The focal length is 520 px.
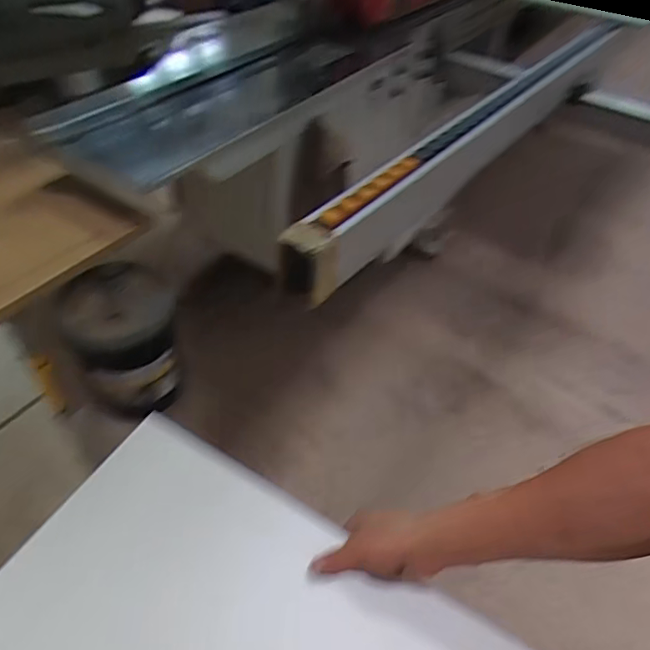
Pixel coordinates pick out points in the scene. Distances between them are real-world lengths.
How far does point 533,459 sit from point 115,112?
1.420 metres

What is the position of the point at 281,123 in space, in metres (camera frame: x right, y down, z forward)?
(-0.071, -0.327, 0.848)

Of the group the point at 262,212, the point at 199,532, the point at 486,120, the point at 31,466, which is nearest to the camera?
the point at 199,532

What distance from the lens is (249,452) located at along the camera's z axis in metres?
1.612

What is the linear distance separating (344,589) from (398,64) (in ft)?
3.236

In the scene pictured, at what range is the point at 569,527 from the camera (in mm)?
449

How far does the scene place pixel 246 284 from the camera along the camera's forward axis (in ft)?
5.745

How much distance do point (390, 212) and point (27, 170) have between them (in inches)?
23.98

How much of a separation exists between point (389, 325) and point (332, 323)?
0.215 m

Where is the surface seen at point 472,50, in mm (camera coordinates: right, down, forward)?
(399, -741, 1413)

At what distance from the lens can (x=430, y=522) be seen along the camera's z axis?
51.1 cm

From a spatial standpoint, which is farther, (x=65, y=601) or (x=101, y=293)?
(x=101, y=293)

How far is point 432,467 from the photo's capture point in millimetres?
1538

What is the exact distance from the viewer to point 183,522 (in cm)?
57.8

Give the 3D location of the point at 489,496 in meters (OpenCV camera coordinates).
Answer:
(0.160, 0.167, 0.507)

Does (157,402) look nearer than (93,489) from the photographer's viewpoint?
No

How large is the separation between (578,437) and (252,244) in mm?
1137

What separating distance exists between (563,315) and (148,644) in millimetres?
1901

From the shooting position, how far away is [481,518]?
1.595 feet

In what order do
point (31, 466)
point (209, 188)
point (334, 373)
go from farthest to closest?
point (334, 373) → point (209, 188) → point (31, 466)

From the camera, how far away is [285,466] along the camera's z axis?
1.618m

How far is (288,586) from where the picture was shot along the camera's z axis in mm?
551

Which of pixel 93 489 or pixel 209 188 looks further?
pixel 209 188
